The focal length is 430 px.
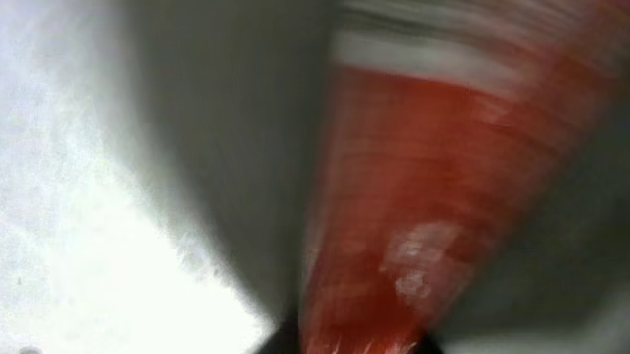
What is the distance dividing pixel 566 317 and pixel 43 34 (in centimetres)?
10.4

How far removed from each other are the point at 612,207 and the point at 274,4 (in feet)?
0.215

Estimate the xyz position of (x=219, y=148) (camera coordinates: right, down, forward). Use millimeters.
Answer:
(-15, -5, 71)

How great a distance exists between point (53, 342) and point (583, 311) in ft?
0.370

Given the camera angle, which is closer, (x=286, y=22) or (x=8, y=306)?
(x=286, y=22)

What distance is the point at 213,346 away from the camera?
0.305 ft

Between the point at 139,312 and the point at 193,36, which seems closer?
the point at 193,36

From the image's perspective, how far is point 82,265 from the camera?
8.5 cm

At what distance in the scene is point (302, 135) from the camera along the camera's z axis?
0.231 ft

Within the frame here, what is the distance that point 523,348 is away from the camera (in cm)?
8.5

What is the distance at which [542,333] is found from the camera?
0.273 feet

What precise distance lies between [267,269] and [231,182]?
0.019m

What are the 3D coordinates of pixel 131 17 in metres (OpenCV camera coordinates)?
(-0.026, -0.023, 0.064)

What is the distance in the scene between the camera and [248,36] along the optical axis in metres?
0.064

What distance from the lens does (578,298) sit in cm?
7.9

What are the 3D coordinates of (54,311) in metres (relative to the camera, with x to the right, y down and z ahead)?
(-0.054, 0.028, 0.092)

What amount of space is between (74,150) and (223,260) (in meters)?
0.031

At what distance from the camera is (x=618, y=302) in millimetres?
78

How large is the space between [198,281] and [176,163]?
25mm

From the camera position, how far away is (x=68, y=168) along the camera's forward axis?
7.5cm
